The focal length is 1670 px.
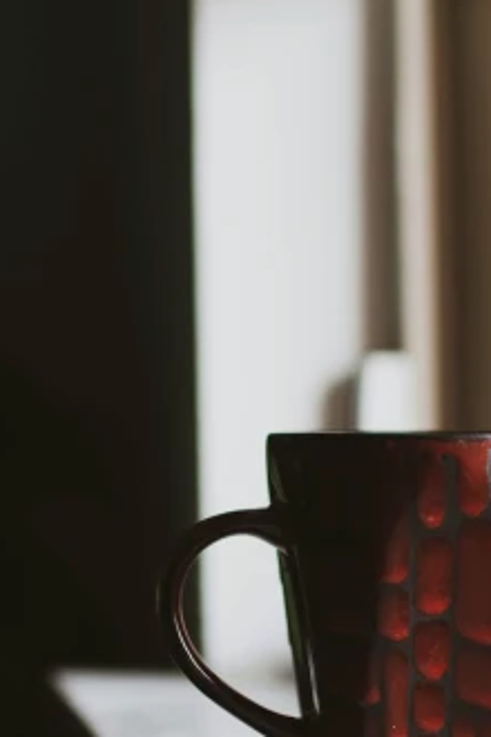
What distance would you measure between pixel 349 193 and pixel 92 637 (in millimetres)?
385

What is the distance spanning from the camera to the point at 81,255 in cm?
129

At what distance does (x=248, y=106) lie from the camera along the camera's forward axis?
0.89 meters

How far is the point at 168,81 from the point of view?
1048 millimetres

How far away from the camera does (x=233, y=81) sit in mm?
891

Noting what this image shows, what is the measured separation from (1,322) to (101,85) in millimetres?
202

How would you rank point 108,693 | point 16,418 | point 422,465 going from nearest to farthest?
1. point 422,465
2. point 108,693
3. point 16,418

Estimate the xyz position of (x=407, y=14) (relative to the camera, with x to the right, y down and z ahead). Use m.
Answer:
(0.08, -0.19, 0.89)

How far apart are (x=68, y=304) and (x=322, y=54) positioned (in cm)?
44

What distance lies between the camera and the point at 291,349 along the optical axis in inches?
35.4

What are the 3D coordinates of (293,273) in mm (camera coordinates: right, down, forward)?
(25, -51, 899)

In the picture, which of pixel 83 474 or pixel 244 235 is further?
pixel 83 474

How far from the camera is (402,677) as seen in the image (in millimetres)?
460

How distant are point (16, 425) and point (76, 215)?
249 mm

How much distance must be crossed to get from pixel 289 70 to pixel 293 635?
0.47 m

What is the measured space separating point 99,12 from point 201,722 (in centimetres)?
73

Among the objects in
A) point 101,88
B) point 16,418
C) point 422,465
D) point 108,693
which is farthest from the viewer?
point 101,88

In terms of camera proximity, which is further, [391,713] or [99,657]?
[99,657]

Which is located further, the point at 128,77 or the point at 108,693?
the point at 128,77

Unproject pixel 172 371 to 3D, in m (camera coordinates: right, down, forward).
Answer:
(-0.05, 0.00, 1.06)

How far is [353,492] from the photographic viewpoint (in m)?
0.46

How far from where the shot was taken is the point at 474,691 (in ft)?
1.50

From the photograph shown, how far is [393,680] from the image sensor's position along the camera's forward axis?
1.51 feet
